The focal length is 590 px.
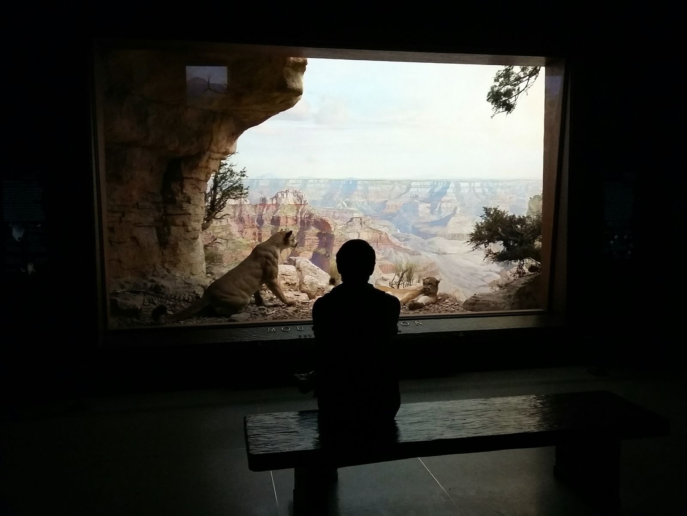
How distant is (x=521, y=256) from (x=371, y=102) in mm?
2298

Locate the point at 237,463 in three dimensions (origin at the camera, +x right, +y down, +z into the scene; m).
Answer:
(-0.65, 1.26, 3.63)

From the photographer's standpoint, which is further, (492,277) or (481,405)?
(492,277)

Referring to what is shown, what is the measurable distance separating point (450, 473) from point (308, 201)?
339cm

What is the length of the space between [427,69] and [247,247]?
2594 mm

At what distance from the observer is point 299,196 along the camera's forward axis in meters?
6.10

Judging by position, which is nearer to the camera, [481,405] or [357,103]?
[481,405]

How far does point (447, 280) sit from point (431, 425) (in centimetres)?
375

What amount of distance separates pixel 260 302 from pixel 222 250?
0.66 m

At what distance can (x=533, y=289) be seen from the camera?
20.4ft

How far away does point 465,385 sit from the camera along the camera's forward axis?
519 centimetres

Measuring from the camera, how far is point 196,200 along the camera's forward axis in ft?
19.7

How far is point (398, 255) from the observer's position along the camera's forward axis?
21.0 feet

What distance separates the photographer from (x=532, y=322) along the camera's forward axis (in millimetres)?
5789

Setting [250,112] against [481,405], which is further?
[250,112]

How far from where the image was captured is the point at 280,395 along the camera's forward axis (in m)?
4.93

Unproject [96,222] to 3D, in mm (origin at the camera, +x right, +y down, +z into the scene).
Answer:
(-2024, -294, 4832)

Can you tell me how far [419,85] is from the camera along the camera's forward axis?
6098mm

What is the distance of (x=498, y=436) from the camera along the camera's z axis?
274 cm

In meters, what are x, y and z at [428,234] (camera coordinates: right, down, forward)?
(0.92, -0.25, 6.41)

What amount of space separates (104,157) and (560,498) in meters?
4.40
